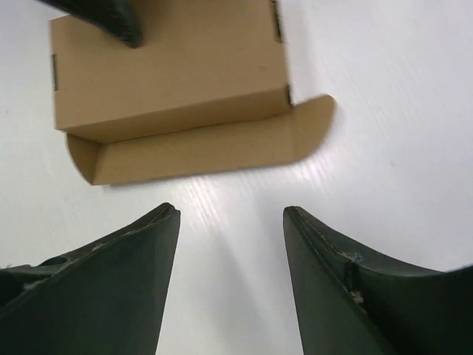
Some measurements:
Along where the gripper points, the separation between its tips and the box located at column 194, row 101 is 91 millimetres.
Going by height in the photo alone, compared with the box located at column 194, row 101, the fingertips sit lower.
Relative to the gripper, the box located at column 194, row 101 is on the left.
